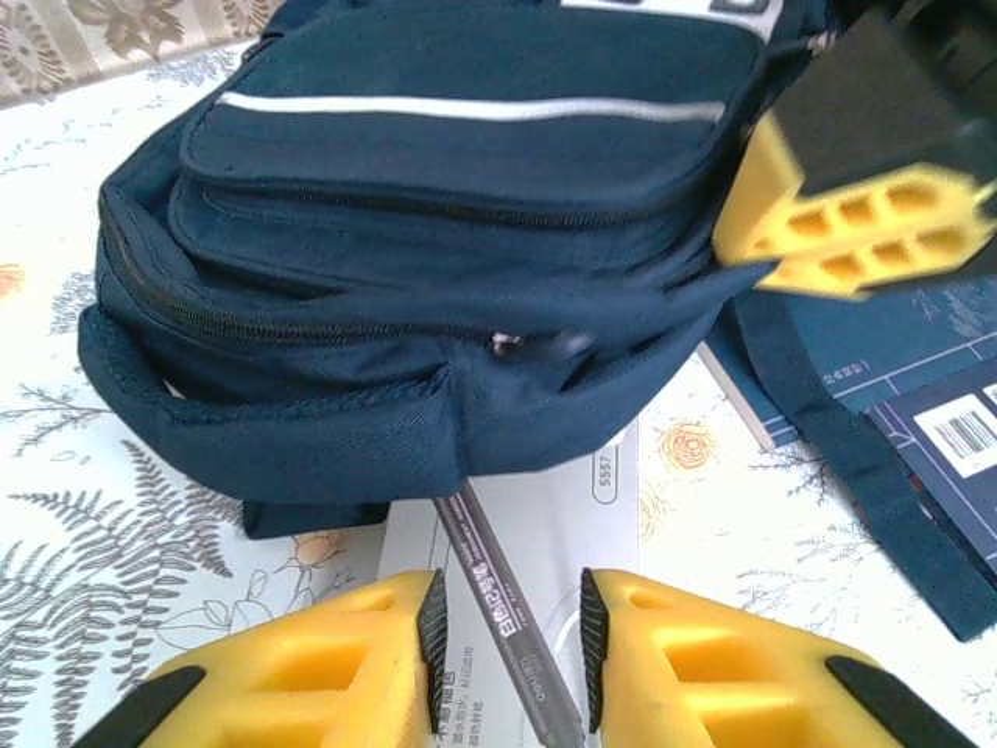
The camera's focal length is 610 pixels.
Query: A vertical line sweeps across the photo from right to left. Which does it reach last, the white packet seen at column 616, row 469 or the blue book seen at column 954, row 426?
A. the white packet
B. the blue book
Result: A. the white packet
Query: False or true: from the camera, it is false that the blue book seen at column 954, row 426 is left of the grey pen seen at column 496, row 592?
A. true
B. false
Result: A. true
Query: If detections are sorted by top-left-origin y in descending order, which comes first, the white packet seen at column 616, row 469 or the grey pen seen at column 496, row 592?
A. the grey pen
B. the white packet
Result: A. the grey pen
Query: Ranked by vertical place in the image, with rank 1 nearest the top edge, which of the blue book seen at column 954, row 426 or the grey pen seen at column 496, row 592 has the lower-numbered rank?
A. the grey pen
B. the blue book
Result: B. the blue book
